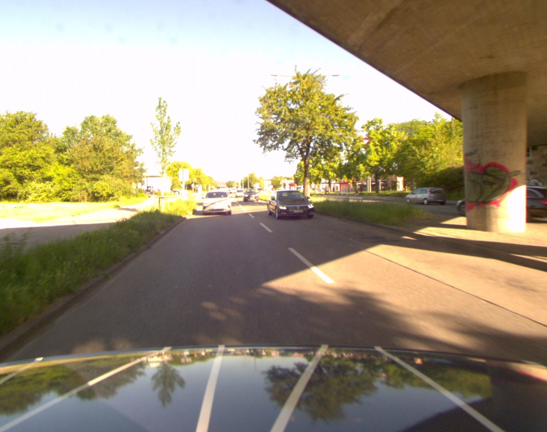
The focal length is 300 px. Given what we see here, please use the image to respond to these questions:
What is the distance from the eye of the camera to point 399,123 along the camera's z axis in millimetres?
58715

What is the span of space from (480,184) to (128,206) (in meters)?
25.6

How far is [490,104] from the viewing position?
9.20 meters

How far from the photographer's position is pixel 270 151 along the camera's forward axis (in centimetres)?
2734

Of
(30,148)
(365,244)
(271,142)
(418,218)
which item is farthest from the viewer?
(30,148)

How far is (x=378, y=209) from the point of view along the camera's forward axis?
15388 millimetres

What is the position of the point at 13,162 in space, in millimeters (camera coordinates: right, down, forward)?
(-27798, -5645, 27991)

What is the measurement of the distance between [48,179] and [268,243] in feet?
110

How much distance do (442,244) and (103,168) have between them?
32.3 meters

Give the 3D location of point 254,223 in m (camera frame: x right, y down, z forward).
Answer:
(-1.07, 0.32, 14.69)

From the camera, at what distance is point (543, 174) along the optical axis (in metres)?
26.3

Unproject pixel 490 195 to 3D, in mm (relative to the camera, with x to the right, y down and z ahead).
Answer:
(5771, -622, 9463)

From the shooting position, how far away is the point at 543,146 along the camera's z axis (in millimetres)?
26178

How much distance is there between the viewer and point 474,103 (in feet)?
31.1

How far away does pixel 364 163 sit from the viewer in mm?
57167

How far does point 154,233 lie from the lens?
9.60 metres

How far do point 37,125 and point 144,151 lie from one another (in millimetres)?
14360

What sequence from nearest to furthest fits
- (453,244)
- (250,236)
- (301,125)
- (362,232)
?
(453,244)
(250,236)
(362,232)
(301,125)

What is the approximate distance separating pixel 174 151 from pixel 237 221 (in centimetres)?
611

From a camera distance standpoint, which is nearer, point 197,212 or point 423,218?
point 423,218

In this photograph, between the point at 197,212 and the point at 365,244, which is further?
the point at 197,212

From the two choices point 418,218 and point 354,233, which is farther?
point 418,218

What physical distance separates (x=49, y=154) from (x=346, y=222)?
1365 inches
